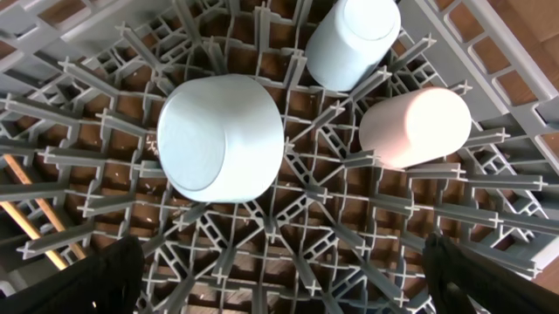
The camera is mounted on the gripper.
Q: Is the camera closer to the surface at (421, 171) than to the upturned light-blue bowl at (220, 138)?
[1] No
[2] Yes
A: 1
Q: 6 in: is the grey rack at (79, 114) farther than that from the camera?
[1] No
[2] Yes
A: 2
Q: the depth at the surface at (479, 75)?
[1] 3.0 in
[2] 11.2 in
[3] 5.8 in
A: 2
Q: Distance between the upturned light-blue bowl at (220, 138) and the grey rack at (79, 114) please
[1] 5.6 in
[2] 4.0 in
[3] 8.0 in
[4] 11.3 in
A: 3
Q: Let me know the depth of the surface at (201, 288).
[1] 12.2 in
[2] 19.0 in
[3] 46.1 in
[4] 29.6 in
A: 1
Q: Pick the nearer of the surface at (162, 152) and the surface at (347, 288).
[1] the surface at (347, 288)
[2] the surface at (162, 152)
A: 2
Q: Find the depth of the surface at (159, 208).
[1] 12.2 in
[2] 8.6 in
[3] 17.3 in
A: 1
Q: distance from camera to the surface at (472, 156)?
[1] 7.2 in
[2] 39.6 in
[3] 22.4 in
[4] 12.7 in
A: 4
